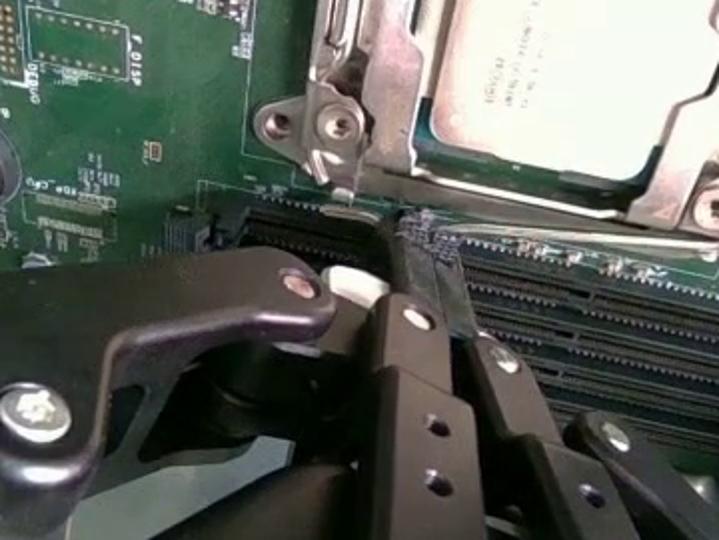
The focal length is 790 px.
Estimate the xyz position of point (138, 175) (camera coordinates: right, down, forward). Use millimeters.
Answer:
(-46, -20, 164)

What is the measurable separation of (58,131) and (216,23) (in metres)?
0.043

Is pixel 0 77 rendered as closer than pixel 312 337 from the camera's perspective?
No

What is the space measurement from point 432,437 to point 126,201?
4.04 inches

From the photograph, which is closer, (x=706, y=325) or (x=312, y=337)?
(x=312, y=337)

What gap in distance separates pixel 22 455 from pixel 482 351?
7.6 cm

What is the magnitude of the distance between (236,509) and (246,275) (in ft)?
0.129

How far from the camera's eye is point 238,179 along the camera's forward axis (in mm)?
161

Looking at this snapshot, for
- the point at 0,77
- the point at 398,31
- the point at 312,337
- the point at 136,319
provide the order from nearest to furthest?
1. the point at 136,319
2. the point at 312,337
3. the point at 398,31
4. the point at 0,77

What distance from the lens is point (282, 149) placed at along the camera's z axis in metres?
0.155

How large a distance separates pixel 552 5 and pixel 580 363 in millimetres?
76

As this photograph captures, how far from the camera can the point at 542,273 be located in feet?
0.519

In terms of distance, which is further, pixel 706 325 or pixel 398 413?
pixel 706 325

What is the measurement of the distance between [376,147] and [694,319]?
7.3cm

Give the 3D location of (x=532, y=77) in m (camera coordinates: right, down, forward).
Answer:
(0.029, -0.032, 0.133)

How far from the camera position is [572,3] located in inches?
4.99

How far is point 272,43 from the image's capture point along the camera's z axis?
14.6 centimetres

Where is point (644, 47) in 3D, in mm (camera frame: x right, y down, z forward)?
(46, -36, 129)

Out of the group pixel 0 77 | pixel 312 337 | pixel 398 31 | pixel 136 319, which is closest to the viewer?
pixel 136 319

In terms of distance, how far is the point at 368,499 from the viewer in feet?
0.259

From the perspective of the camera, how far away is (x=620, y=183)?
0.144 m

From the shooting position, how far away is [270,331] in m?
0.105

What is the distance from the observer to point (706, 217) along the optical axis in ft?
0.470
